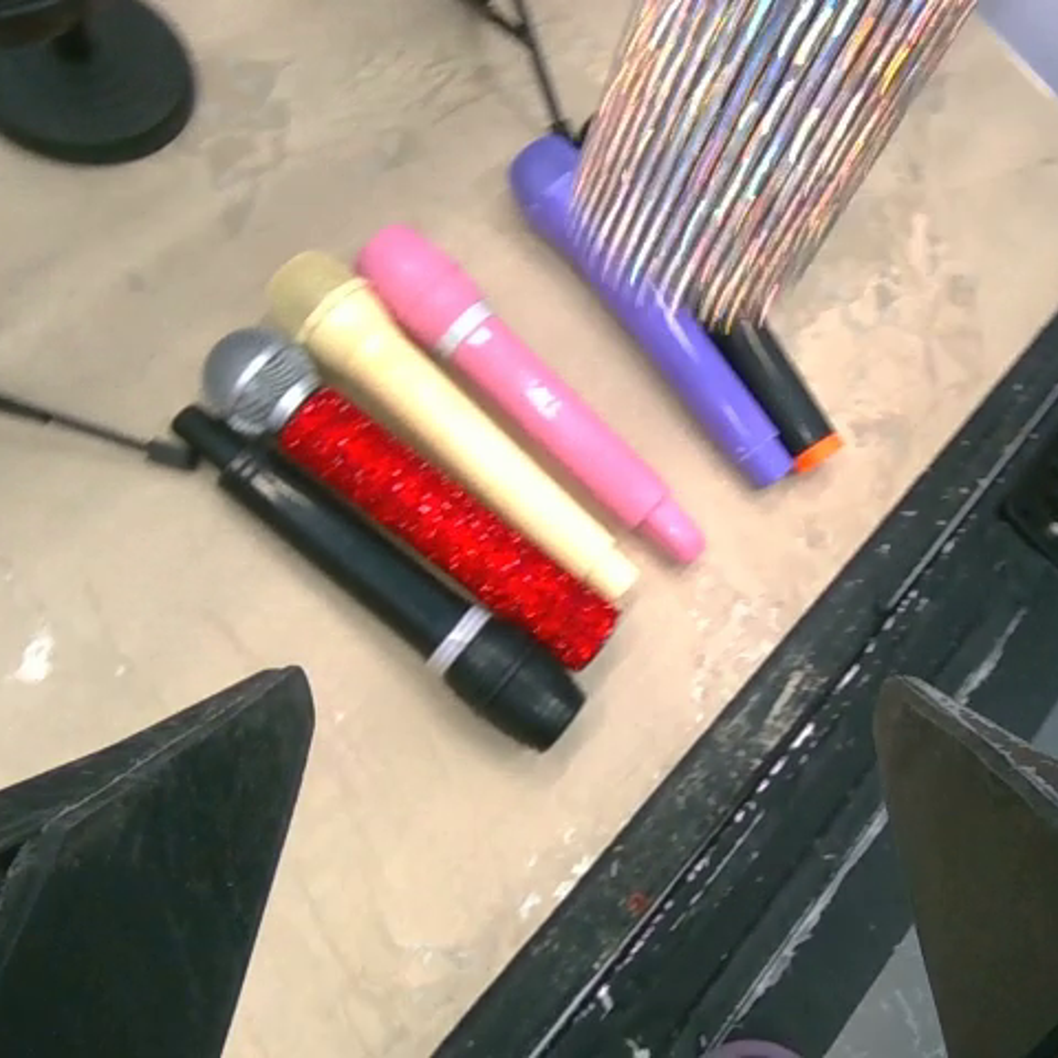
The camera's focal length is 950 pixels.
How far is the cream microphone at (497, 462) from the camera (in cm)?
46.6
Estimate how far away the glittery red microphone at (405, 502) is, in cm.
44.4
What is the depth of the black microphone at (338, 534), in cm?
44.6
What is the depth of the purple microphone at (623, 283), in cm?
52.8
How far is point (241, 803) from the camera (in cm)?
12.0
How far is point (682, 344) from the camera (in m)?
0.531
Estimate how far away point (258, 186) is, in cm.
51.2
